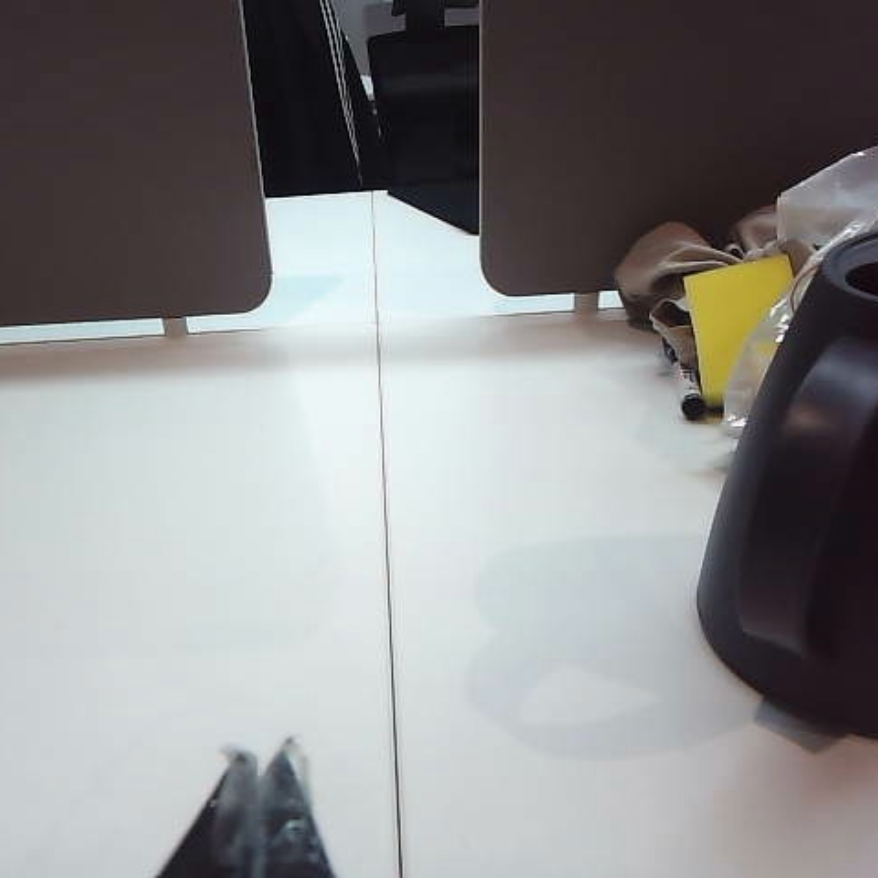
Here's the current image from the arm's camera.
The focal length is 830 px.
On which side, left or right, of the fingers is the black jug?

Right.

Ignoring left-right and up-down, how far ahead of the fingers along the gripper's pointing direction is the black jug (metres)?

Roughly 0.162m ahead of the tips.

